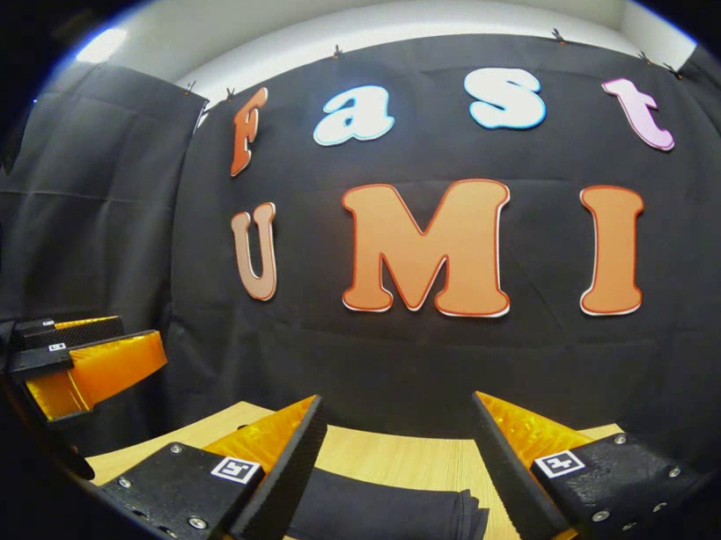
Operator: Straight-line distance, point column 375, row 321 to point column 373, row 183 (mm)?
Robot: 346
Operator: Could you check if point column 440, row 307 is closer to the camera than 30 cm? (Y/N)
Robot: N.
